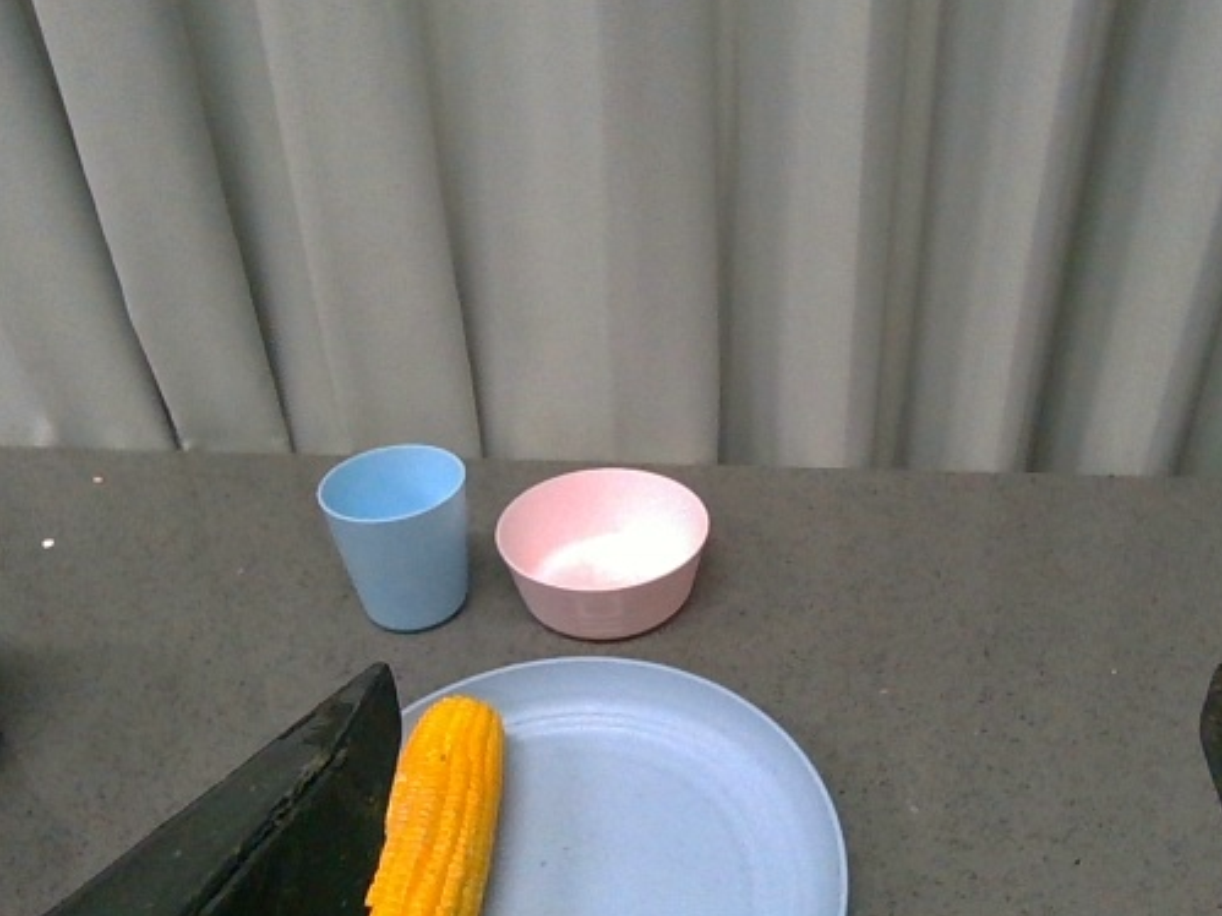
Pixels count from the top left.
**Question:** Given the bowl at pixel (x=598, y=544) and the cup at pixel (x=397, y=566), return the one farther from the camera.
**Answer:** the bowl

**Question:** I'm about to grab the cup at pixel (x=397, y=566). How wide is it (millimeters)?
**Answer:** 67mm

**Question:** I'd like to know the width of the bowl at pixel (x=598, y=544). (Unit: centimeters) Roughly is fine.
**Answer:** 11cm

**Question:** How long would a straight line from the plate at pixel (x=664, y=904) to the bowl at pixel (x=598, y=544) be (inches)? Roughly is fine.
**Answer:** 10in

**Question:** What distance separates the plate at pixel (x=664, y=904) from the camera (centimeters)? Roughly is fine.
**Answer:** 39cm

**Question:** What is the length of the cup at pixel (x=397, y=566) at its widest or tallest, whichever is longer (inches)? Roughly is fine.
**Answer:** 4in

